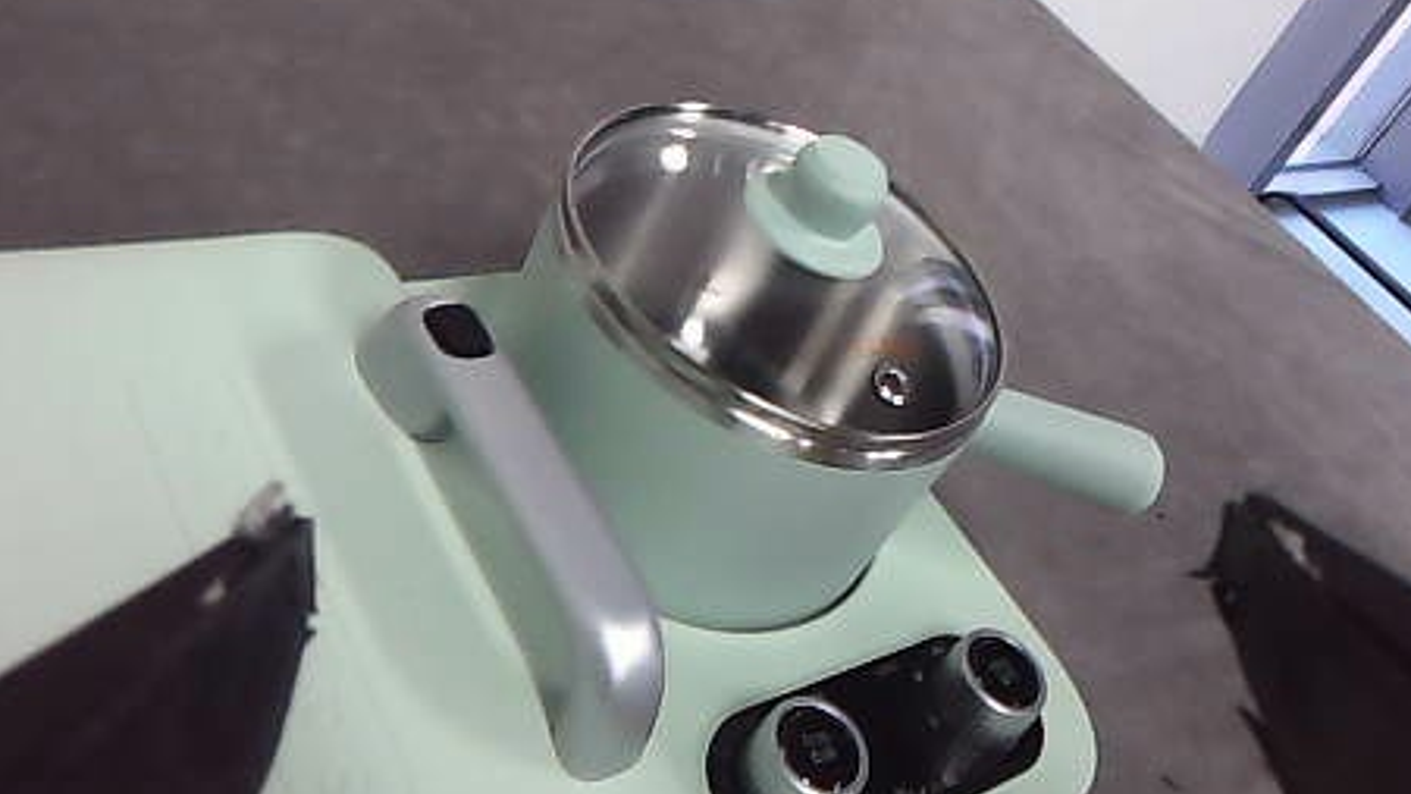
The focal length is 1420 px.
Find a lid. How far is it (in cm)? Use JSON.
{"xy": [750, 249], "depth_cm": 43.7}
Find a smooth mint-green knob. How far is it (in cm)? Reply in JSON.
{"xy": [819, 205], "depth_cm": 43.8}
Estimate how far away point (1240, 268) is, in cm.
95.2
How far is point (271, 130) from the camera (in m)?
0.63
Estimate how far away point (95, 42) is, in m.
0.62
